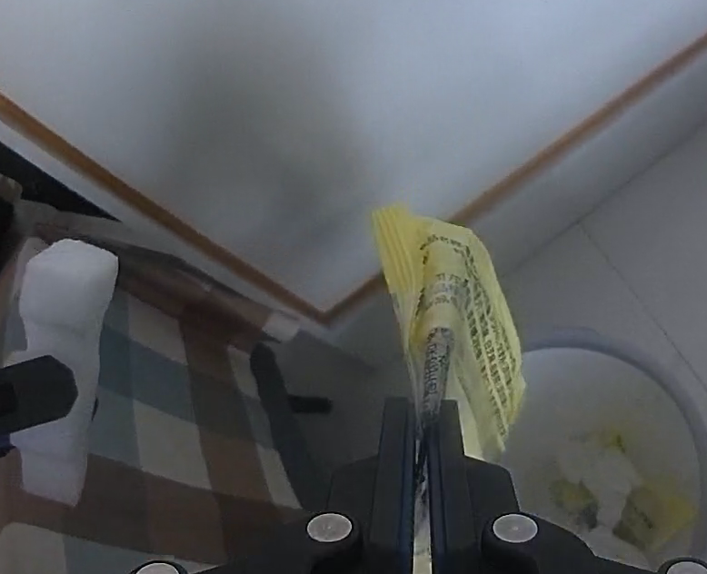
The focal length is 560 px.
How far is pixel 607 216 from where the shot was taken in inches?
22.87

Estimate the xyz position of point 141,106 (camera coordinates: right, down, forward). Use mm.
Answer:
(-157, -129, 374)

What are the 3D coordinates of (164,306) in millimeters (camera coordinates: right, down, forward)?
(-178, 19, 508)

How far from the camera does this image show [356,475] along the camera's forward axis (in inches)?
3.69

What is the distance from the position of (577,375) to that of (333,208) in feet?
0.84

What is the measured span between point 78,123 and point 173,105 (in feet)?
0.24

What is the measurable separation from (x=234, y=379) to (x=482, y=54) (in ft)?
1.21

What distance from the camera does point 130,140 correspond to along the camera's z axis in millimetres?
390

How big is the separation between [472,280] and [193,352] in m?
0.41

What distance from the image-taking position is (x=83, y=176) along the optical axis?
1.287 ft

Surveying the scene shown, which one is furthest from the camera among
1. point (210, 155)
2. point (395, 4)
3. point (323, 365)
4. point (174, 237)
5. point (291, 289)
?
point (323, 365)

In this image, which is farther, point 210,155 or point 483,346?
point 210,155

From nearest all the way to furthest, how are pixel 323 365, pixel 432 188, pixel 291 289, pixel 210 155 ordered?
pixel 210 155 → pixel 432 188 → pixel 291 289 → pixel 323 365

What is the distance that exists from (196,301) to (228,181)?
131 mm

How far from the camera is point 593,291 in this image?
0.56 metres

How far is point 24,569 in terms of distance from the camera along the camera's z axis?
8.99 inches

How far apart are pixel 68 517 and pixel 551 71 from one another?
1.625 feet

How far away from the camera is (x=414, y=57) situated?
1.333 feet

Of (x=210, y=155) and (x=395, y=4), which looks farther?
(x=210, y=155)

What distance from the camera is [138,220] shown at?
1.429ft

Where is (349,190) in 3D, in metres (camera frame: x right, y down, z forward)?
(-0.004, -0.084, 0.486)

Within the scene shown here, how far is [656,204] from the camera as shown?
1.797ft

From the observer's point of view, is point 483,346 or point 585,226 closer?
point 483,346
